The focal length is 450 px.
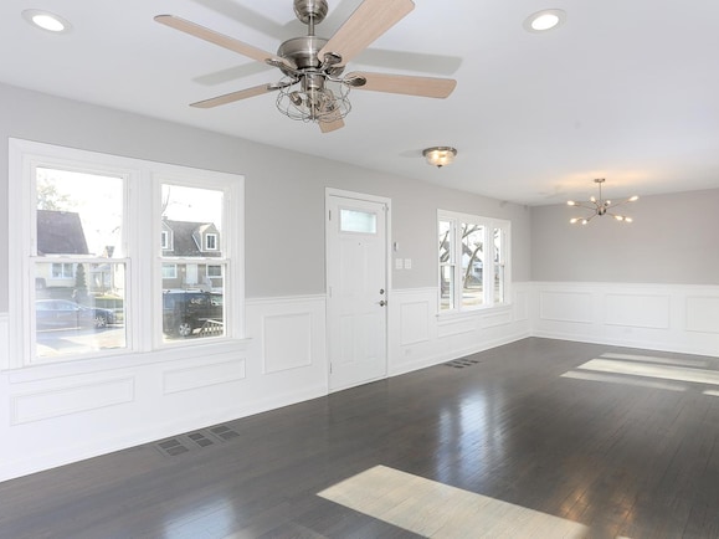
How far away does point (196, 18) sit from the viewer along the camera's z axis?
215 cm

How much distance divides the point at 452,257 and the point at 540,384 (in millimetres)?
2336

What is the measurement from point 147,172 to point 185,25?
2.27 m

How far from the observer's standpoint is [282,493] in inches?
107

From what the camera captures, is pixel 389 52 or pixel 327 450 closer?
pixel 389 52

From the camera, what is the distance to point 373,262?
549cm

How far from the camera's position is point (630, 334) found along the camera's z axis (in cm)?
767

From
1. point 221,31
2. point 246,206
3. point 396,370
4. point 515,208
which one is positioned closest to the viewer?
point 221,31

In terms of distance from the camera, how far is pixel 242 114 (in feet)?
11.4

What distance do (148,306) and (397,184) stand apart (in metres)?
3.45

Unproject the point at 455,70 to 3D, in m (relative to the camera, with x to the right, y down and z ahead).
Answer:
(0.58, -1.21, 2.72)

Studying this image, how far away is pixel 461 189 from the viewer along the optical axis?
680 cm

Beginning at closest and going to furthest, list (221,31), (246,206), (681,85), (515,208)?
(221,31) → (681,85) → (246,206) → (515,208)

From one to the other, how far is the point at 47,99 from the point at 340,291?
10.3ft

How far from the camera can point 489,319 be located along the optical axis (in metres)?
7.61

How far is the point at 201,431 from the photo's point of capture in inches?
146

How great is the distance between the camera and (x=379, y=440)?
3575mm

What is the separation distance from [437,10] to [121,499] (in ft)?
10.4

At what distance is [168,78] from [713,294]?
26.0ft

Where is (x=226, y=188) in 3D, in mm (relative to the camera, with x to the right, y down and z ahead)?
(-1208, -739, 4035)

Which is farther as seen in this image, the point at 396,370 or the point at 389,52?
the point at 396,370

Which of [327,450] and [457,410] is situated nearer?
[327,450]

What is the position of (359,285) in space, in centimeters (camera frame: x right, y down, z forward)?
(0, 18, 531)
